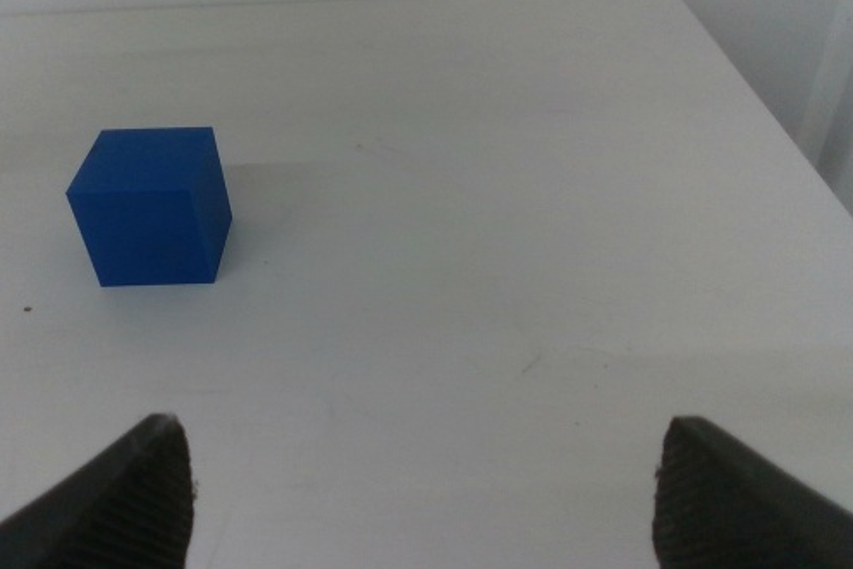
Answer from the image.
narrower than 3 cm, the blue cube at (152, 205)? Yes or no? No
